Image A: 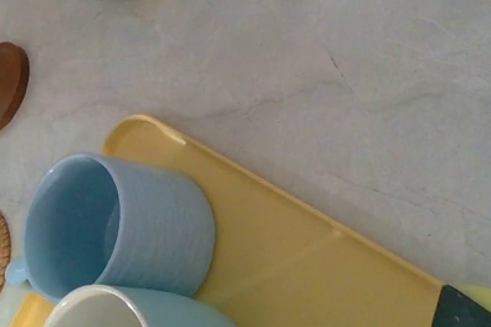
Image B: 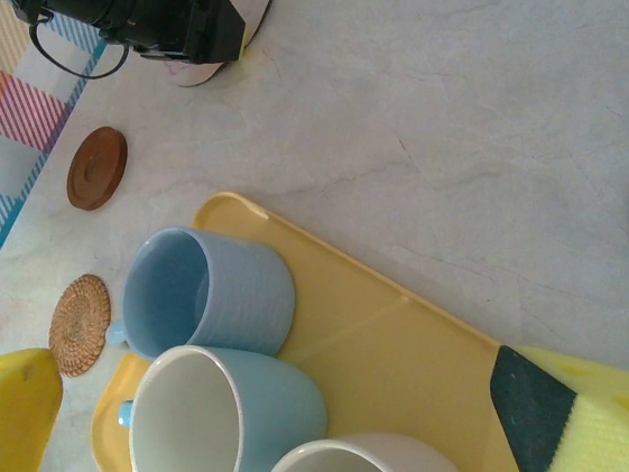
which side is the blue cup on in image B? left
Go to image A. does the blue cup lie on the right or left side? left
